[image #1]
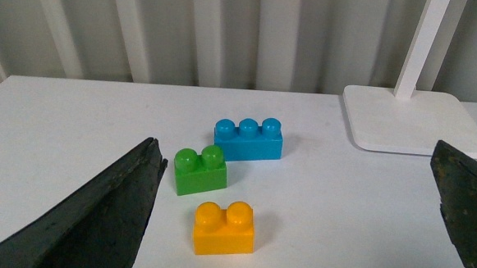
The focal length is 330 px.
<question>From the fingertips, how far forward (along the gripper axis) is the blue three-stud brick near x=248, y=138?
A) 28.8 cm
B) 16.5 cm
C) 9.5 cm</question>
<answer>A</answer>
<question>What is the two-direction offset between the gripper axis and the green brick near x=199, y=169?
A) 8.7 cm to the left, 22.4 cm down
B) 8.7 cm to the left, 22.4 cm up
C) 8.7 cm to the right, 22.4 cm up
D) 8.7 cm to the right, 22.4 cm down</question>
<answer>A</answer>
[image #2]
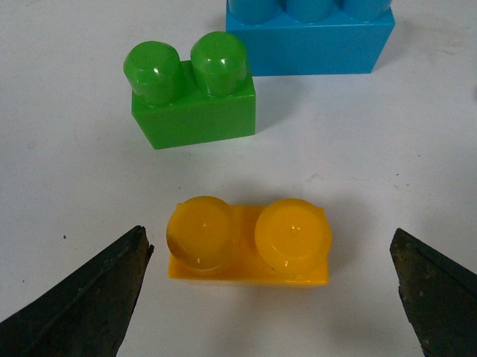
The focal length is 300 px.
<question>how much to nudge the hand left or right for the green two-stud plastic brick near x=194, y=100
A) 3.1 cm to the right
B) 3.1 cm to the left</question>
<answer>B</answer>
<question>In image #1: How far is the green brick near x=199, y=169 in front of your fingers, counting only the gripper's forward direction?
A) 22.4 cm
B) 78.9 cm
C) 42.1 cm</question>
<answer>A</answer>
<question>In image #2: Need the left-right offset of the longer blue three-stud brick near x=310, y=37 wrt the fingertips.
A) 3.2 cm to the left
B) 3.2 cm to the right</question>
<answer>B</answer>
